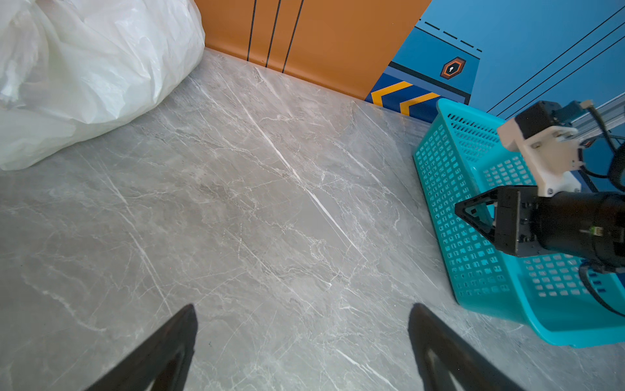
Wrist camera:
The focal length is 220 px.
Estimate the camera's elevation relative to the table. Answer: Approx. 0.271 metres
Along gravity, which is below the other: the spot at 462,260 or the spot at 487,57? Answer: The spot at 462,260
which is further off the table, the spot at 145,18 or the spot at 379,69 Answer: The spot at 145,18
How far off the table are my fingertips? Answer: Approx. 0.170 metres
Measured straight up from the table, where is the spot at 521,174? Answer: Approx. 0.076 metres
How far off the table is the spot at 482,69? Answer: Approx. 0.128 metres
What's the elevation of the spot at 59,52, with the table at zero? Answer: Approx. 0.096 metres
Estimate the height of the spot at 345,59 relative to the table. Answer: Approx. 0.047 metres
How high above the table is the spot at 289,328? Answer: Approx. 0.000 metres
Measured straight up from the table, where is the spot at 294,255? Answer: Approx. 0.000 metres
